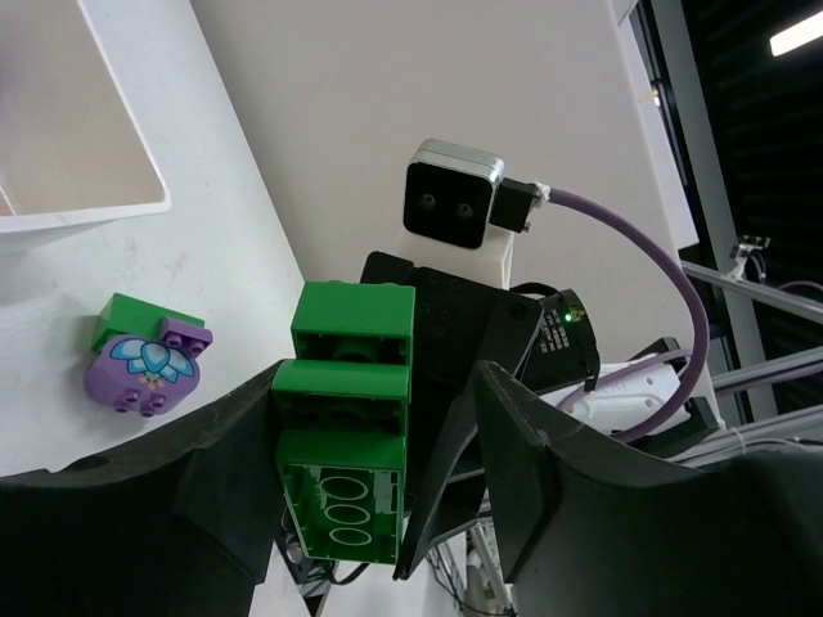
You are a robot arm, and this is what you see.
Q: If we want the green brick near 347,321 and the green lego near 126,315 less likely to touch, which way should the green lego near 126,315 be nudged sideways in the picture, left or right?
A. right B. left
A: B
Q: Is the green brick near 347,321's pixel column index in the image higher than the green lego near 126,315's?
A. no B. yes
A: B
